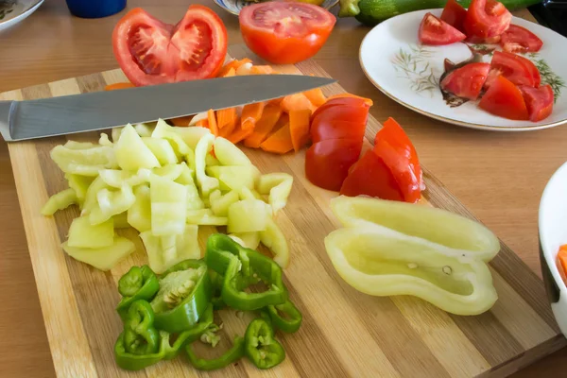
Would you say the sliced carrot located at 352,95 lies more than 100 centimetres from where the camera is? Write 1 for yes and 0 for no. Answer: 0
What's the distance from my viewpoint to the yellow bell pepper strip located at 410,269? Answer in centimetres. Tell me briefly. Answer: The depth is 45.3 centimetres.
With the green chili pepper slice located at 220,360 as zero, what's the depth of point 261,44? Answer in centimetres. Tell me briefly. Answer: Point 261,44 sits 18.4 centimetres further back.
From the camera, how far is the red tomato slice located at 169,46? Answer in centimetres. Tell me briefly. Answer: I'd estimate 57.6 centimetres.
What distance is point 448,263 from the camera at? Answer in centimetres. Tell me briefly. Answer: Looks like 44.1 centimetres.
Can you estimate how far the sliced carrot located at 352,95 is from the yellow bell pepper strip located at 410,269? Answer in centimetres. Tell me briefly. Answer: 13.9 centimetres or so.
